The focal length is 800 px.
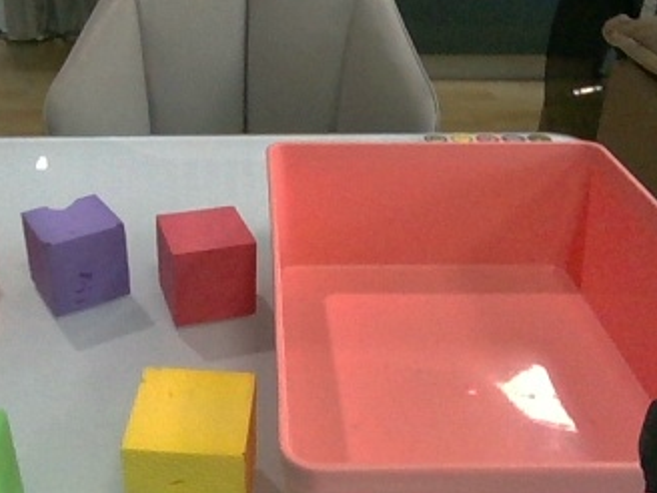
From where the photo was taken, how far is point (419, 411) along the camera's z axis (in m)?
0.497

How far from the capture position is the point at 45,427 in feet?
1.511

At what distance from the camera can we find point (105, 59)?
96.5 centimetres

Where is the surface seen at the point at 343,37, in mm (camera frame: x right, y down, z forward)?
(17, -266, 1027)

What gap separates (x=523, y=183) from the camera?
2.016 feet

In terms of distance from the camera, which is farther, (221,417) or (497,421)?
(497,421)

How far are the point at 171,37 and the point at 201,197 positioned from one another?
379mm

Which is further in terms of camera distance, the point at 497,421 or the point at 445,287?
the point at 445,287

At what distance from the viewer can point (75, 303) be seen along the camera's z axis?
55.7cm

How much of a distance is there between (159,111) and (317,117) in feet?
0.683

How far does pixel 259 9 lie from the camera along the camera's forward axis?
1048 mm

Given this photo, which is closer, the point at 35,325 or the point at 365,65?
the point at 35,325

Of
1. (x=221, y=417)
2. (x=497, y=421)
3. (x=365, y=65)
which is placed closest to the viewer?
(x=221, y=417)

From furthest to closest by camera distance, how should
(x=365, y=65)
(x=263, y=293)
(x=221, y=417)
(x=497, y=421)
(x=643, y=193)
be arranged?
(x=365, y=65)
(x=263, y=293)
(x=643, y=193)
(x=497, y=421)
(x=221, y=417)

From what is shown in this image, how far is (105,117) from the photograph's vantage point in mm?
960

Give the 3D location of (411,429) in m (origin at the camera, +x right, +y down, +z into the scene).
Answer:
(0.048, 0.108, 0.482)

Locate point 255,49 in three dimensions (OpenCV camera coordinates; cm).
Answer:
(-9.8, -26.1, 105.3)

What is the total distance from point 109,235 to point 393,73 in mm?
543

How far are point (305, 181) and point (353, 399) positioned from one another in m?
0.177

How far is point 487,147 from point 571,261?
0.375 ft

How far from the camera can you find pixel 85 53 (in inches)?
37.54

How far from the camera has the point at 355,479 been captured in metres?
0.310

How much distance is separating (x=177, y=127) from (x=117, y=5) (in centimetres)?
17.4
